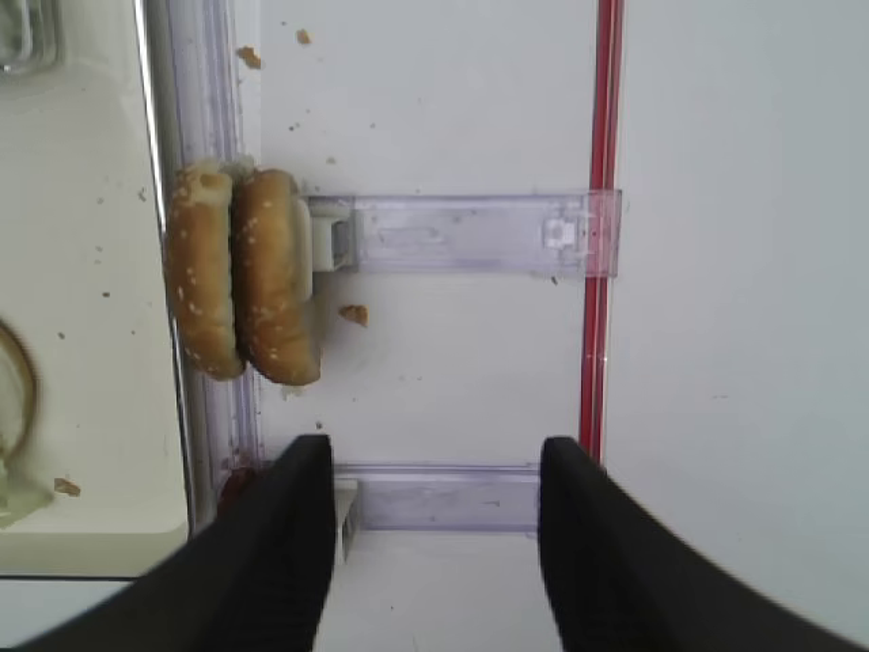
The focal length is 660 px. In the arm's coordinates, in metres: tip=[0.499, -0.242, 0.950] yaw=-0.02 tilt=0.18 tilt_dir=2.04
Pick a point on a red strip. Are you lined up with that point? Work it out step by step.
Red strip: at (607, 50)
Spot straight below the gripper: (468, 287)
Gap right in the picture ≈ 0.055 m
Gap up in the picture ≈ 0.101 m
Picture right, in the arm's axes = (cos(yaw), sin(yaw)) = (cos(-0.02), sin(-0.02)) = (1.000, -0.020)
Picture up, in the arm's axes = (-sin(yaw), cos(yaw)) = (0.020, 1.000)
Move = gap right × picture right + gap up × picture up = 0.055 × (1.000, -0.020) + 0.101 × (0.020, 1.000) = (0.057, 0.100) m
New position = tip + move = (0.499, -0.242) + (0.057, 0.100) = (0.556, -0.142) m
Distance to move = √(0.057² + 0.100²) = 0.115 m
Lined up (within 0.02 m)? 0.115 ≥ 0.02, so no
